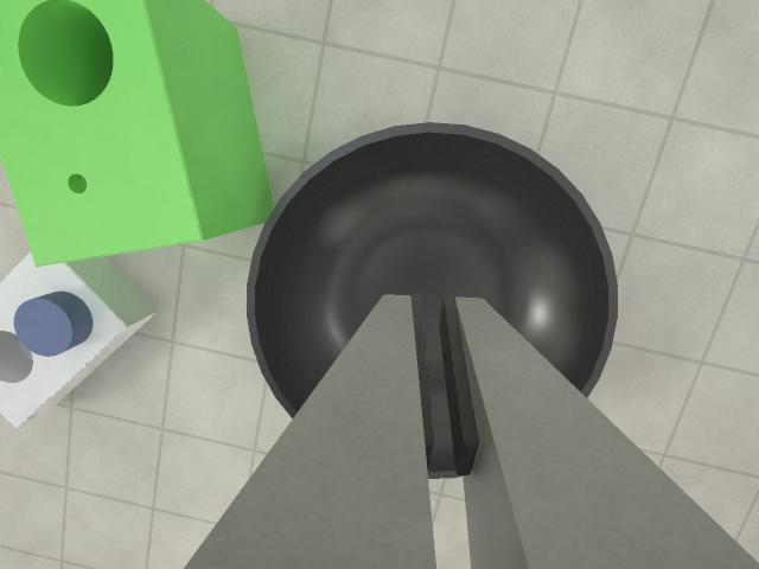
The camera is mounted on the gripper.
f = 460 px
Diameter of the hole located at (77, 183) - 5 millimetres
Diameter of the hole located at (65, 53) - 24 millimetres
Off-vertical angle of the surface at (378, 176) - 43 deg
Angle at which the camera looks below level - 77 deg
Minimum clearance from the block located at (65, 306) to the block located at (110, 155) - 25 millimetres
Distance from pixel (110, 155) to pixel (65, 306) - 79 millimetres
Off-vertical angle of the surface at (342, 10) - 90 deg
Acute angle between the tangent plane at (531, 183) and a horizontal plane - 58 deg
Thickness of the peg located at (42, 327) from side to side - 22 millimetres
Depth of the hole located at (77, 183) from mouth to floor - 5 millimetres
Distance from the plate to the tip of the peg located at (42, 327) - 11 millimetres
